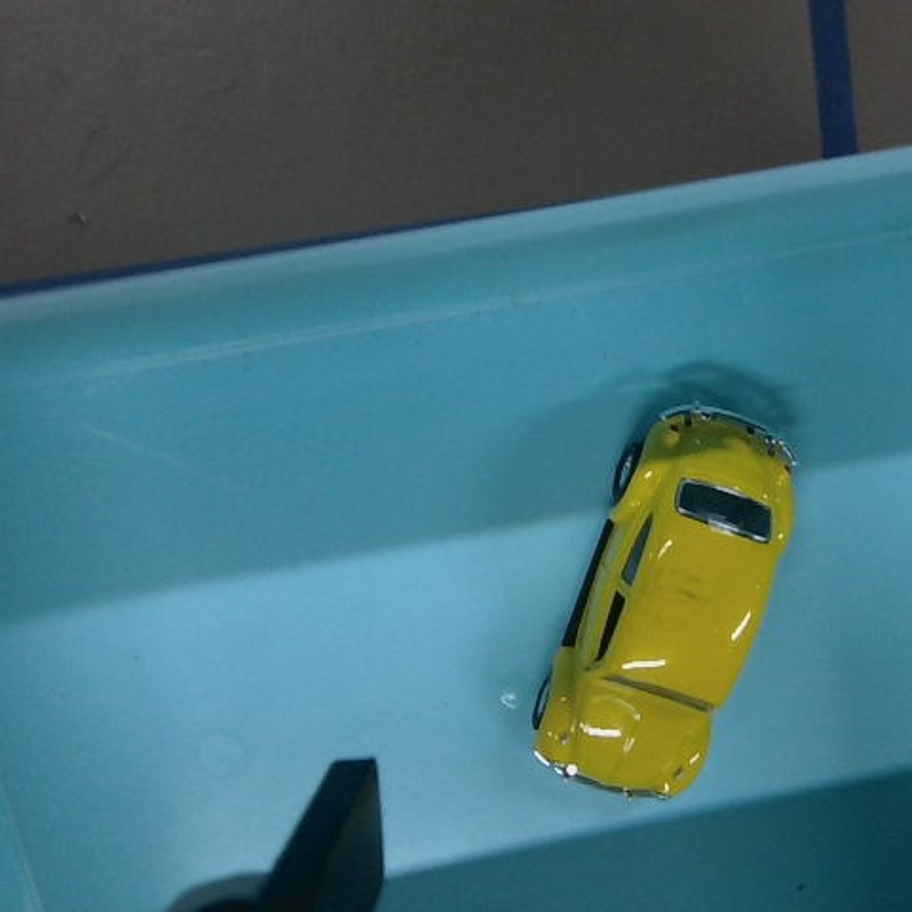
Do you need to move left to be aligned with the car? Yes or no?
no
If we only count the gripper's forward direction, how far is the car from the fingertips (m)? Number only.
0.054
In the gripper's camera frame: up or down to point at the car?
up
